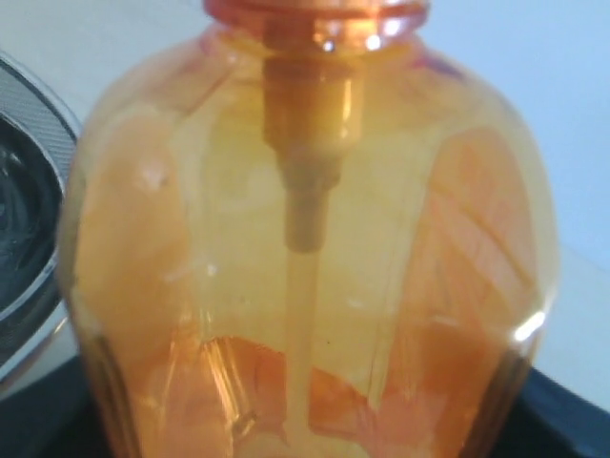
Operator: Depth to the surface at [452, 28], please.
A: 110 cm
B: 10 cm
C: 50 cm
D: 23 cm
Robot: C
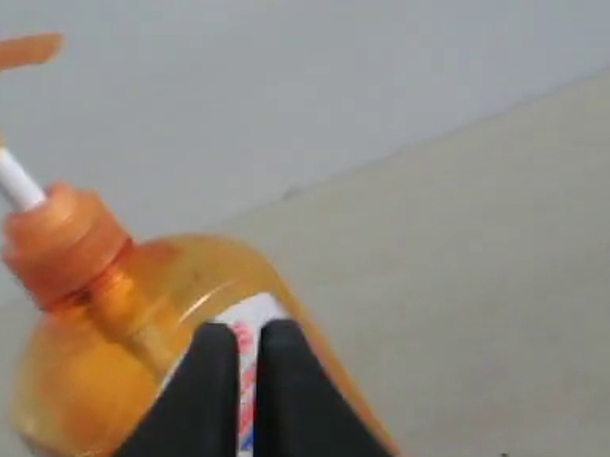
Operator: Depth to the surface at [161, 46], please.
A: 43 cm
B: 66 cm
C: 102 cm
D: 27 cm
Robot: B
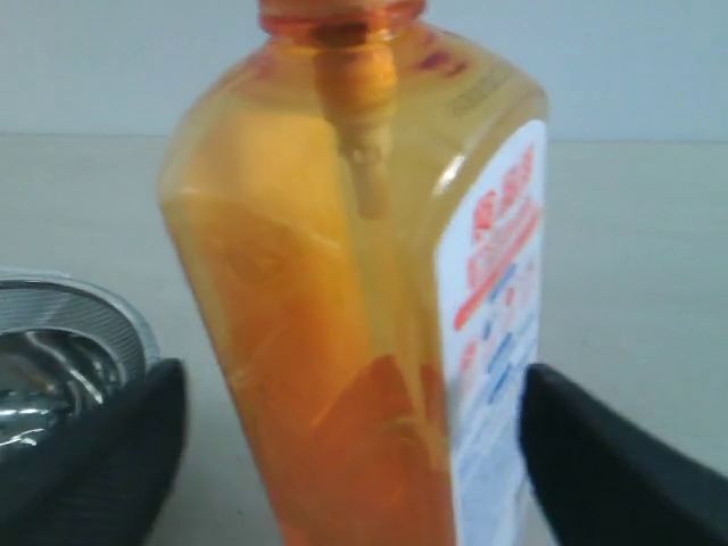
Operator: Depth to the surface at [577, 93], please.
A: 52 cm
B: 88 cm
Robot: A
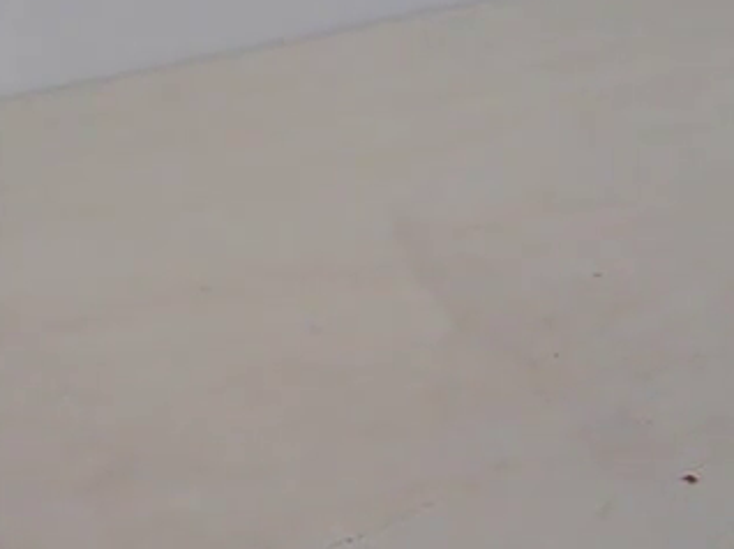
Operator: Depth to the surface at [139, 351], please.
A: 22 cm
B: 5 cm
C: 44 cm
D: 11 cm
Robot: C
